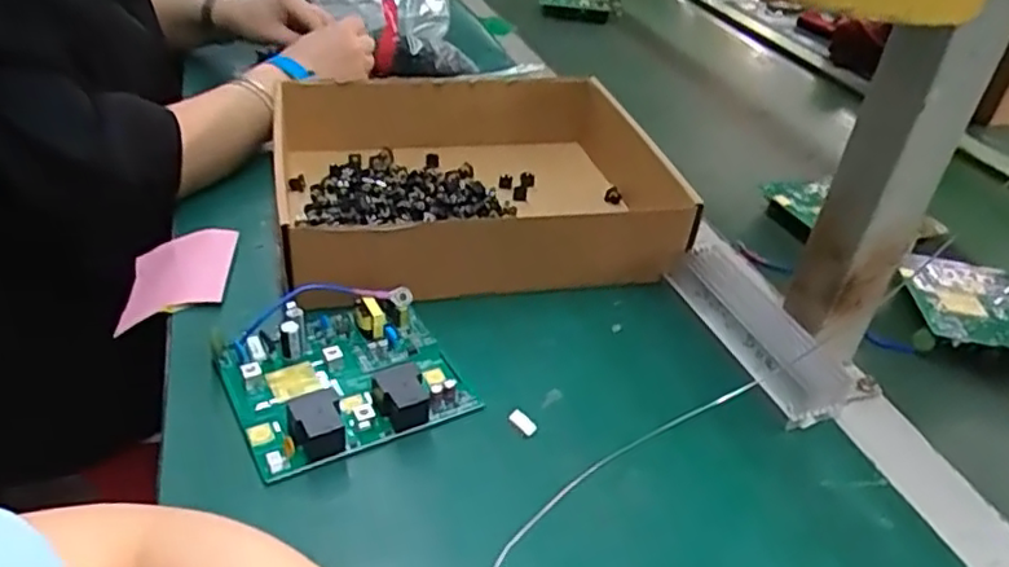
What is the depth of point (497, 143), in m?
0.590
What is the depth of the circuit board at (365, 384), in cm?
45.2
